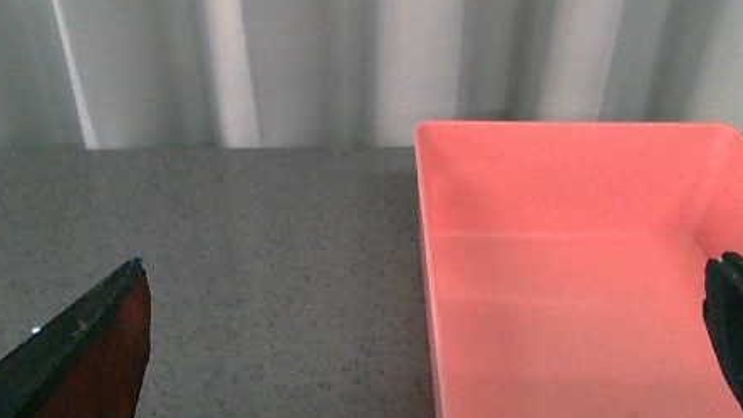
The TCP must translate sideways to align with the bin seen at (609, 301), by 17.4 cm to the right.
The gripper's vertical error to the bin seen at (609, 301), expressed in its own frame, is 28.4 cm down.
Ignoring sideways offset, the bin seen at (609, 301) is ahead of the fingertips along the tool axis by 27.9 cm.
